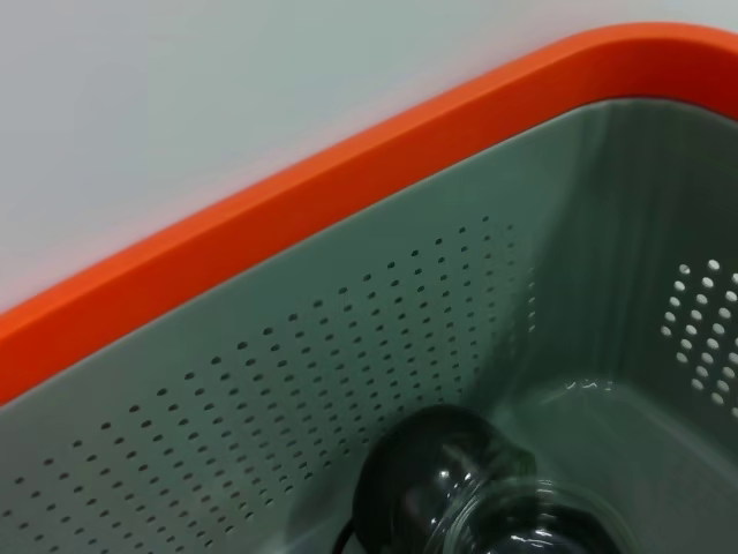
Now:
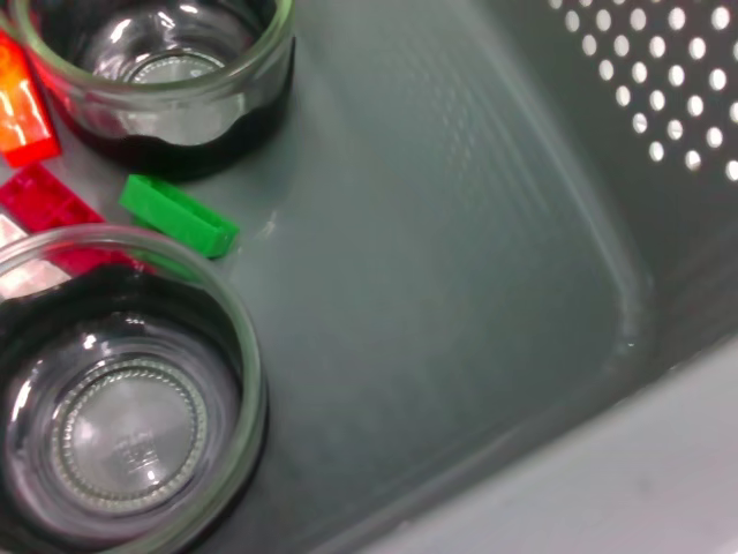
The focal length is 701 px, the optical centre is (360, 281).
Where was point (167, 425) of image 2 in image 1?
out of view
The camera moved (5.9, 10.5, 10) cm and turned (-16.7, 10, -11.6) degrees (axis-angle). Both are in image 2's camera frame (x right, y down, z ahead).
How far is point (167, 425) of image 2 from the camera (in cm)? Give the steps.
Same point in image 1: out of view, so can't triangulate
Depth by eye: about 18.7 cm
